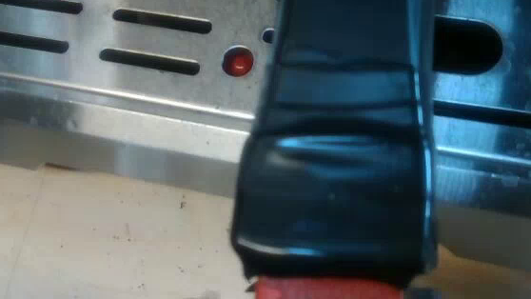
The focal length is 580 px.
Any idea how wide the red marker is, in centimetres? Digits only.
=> 1.0
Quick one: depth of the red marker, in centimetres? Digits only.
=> 19.6
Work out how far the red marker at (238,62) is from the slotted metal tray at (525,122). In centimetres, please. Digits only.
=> 9.4
